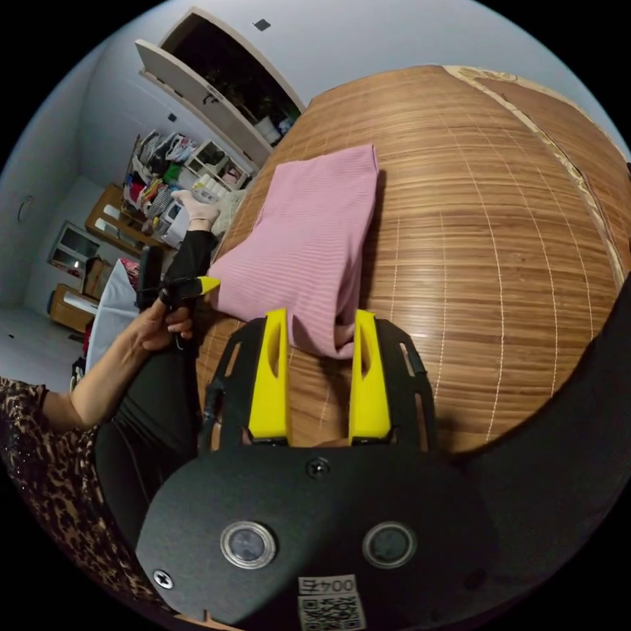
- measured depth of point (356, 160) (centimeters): 27.7
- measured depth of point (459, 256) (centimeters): 19.5
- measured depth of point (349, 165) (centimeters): 28.4
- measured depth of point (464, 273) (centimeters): 18.8
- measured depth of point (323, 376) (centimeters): 24.2
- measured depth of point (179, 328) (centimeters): 33.2
